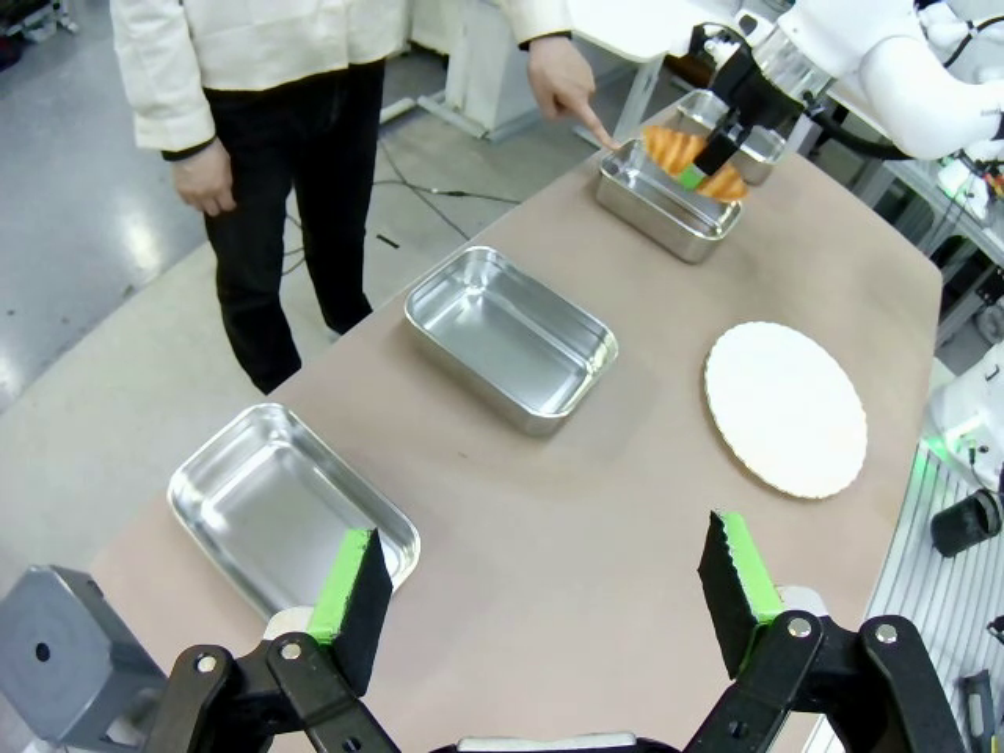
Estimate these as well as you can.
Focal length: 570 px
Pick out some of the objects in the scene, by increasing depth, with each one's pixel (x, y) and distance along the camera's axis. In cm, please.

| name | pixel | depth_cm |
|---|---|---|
| rectangular metal tray | [269, 502] | 44.5 |
| rectangular metal tray | [523, 347] | 56.7 |
| white round plate | [780, 402] | 58.8 |
| black cup | [974, 520] | 61.9 |
| rectangular metal tray | [632, 187] | 74.0 |
| rectangular metal tray | [697, 112] | 85.0 |

